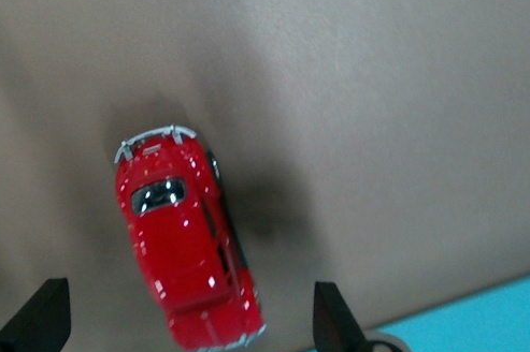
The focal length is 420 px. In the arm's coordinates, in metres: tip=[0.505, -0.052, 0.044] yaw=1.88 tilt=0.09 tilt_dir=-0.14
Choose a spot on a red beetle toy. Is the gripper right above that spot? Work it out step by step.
Red beetle toy: at (185, 238)
Where the gripper would land: (196, 289)
Error right in the picture: about -0.005 m
Error up in the picture: about 0.021 m
Picture right, in the arm's axes = (cos(yaw), sin(yaw)) = (cos(1.88), sin(1.88)) = (-0.304, 0.953)
Picture up, in the arm's axes = (-sin(yaw), cos(yaw)) = (-0.953, -0.304)
Move = error right * picture right + error up * picture up = -0.005 * (-0.304, 0.953) + 0.021 * (-0.953, -0.304) = (-0.018, -0.011) m
Target = tip + move = (0.505, -0.052) + (-0.018, -0.011) = (0.487, -0.063) m
Distance to move = sqrt((-0.018)^2 + (-0.011)^2) = 0.021 m
Lined up (within 0.02 m)? 0.021 >= 0.02, so no
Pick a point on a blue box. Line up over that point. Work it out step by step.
Blue box: at (478, 333)
Where the gripper would land: (196, 289)
Error right in the picture: about 0.138 m
Error up in the picture: about -0.046 m
Picture right, in the arm's axes = (cos(yaw), sin(yaw)) = (cos(1.88), sin(1.88)) = (-0.304, 0.953)
Picture up, in the arm's axes = (-sin(yaw), cos(yaw)) = (-0.953, -0.304)
Move = error right * picture right + error up * picture up = 0.138 * (-0.304, 0.953) + (-0.046) * (-0.953, -0.304) = (0.002, 0.145) m
Target = tip + move = (0.505, -0.052) + (0.002, 0.145) = (0.507, 0.093) m
Distance to move = sqrt(0.002^2 + 0.145^2) = 0.145 m
Lined up before the move (within 0.02 m)? 0.145 >= 0.02, so no
